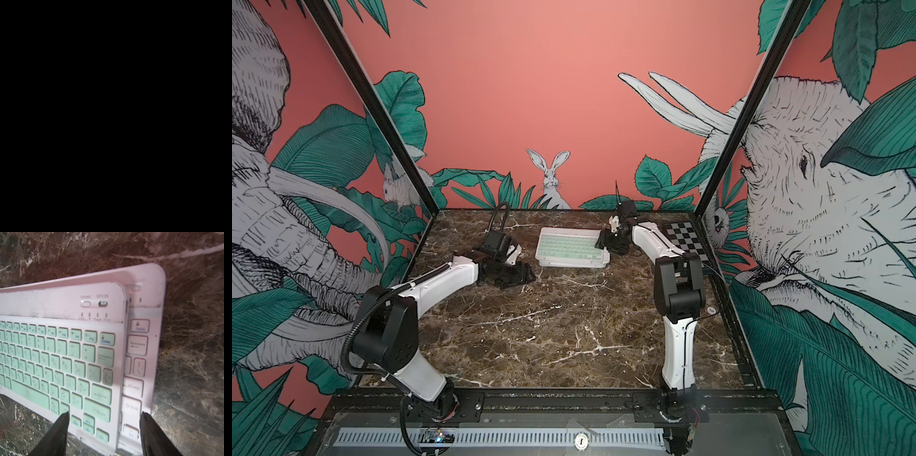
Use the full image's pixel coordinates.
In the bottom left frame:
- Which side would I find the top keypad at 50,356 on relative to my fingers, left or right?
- Left.
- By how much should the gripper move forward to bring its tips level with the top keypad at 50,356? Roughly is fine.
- 6 centimeters.
